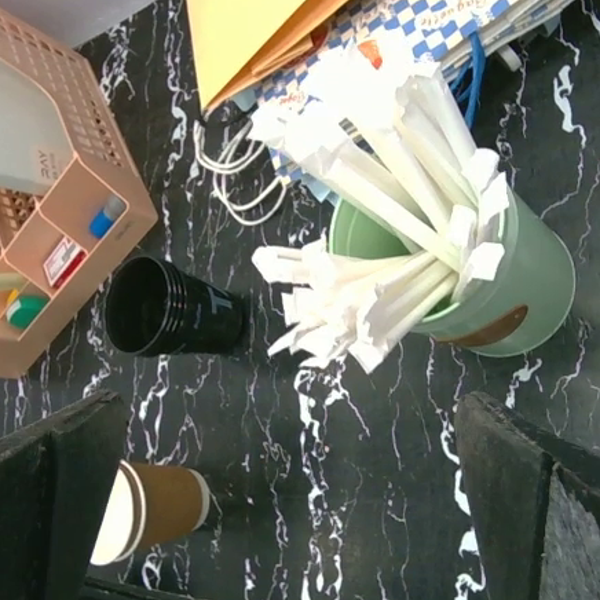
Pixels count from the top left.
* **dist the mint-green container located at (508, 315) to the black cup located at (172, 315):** 0.28 m
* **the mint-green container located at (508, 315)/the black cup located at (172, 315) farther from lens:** the black cup
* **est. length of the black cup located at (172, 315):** 0.13 m
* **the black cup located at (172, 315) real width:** 0.07 m
